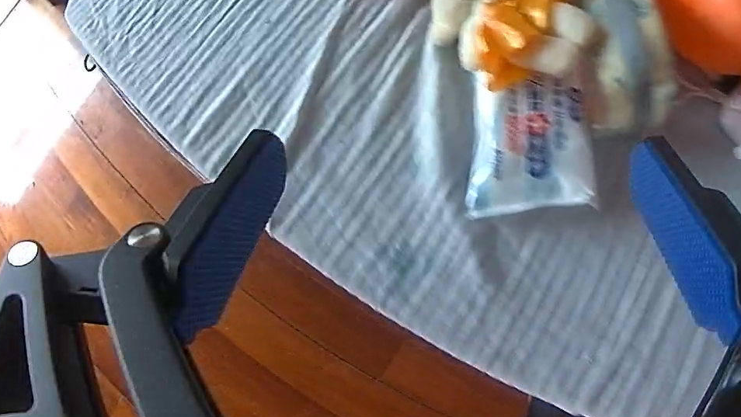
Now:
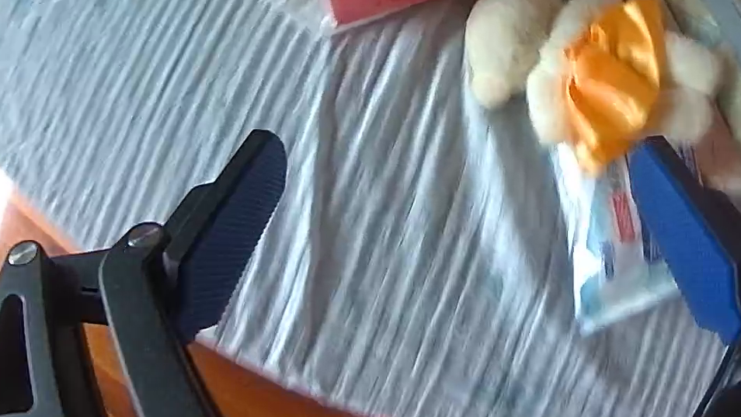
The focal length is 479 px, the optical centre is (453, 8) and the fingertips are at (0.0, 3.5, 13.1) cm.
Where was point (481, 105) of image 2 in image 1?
[434, 43]
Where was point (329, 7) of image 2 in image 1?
out of view
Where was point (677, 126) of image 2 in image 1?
[547, 59]
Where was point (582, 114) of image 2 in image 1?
[485, 41]
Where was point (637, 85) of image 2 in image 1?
[526, 28]
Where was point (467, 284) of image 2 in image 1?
[396, 165]
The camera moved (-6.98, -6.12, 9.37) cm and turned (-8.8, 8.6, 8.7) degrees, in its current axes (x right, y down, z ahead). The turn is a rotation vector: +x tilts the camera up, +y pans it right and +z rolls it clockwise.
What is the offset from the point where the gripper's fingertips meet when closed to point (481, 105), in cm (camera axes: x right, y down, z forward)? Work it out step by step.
Same point in image 1: (434, 43)
Lens distortion: small
Without the rotation = (434, 43) rotated by (8.8, -8.6, -8.7) degrees = (361, -23)
Disparity in y = -23 − 105 = -128 px
Pixels from centre = -23 − 8 = -31 px
Depth = (focal length × move down − pixels from centre × move ahead) ÷ disparity = (479 × (-6.12) − (-31) × 9.37) ÷ (-128) = (-2931.48 − (-290.47)) ÷ (-128) = -2641.01 ÷ (-128) = 20.6 cm
Right of the camera = (x − centre x) × depth ÷ focal length = (481 − 453) × 20.6 ÷ 479 = 1.2 cm
Down from the camera = (y − centre y) × depth ÷ focal length = (105 − 8) × 20.6 ÷ 479 = 4.2 cm
From the fingertips = (right, down, depth) − fingertips = (1.2, 4.2, 20.6) − (0.0, 3.5, 13.1) = (1.2, 0.7, 7.5) cm
If I closed now, would that point be between the fingertips? no
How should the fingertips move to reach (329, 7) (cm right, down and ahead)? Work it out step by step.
Same point in image 1: out of view, so can't triangulate
Depth by eye ≈ 19.8 cm
Right of the camera ≈ -5.3 cm
Down from the camera ≈ -0.1 cm
From the fingertips = (right, down, depth) − fingertips = (-5.3, -0.1, 19.8) − (0.0, 3.5, 13.1) = (-5.3, -3.6, 6.7) cm
If I closed now, would that point be between the fingertips? no
